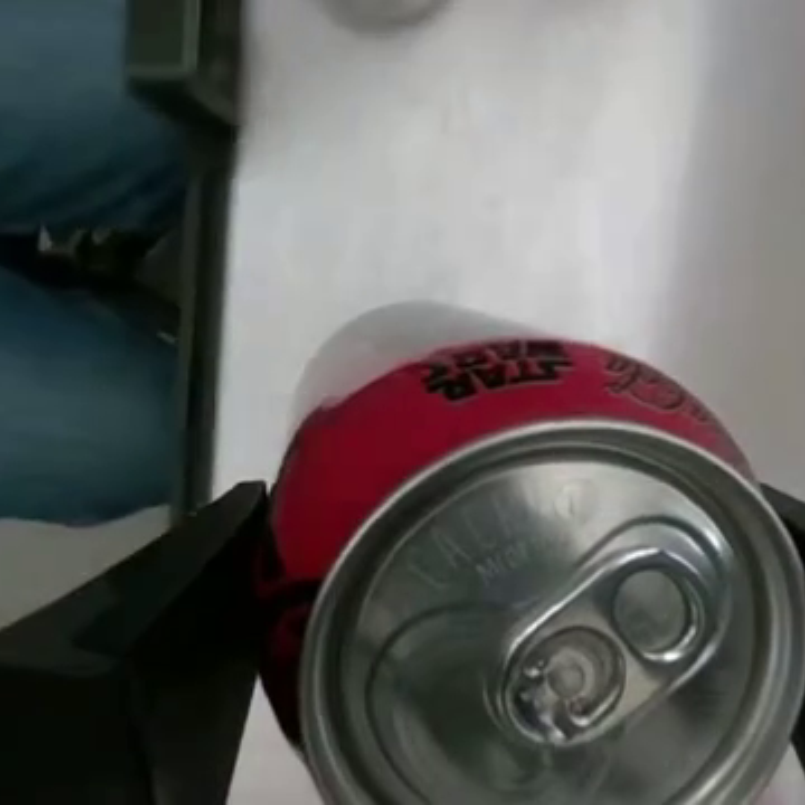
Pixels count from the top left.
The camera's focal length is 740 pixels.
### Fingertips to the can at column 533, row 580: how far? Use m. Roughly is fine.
0.03 m away.

